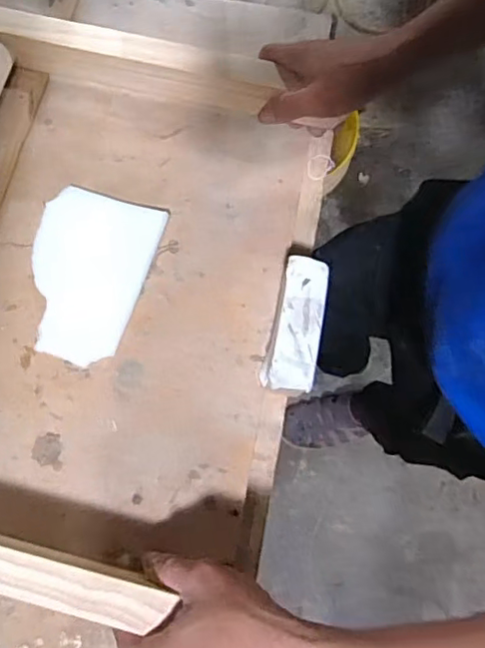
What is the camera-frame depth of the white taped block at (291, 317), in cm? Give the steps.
Edges: (315, 258), (284, 394)
Physical size parallel to the image plane ≈ 13.0 cm
Size in the image = √((315 − 284)² + (394 − 258)²) = 139 px
Focal length ≈ 570 px
Distance = focal length × physical size / size in the image = 570 × 13.0 / 139 = 53.3 cm
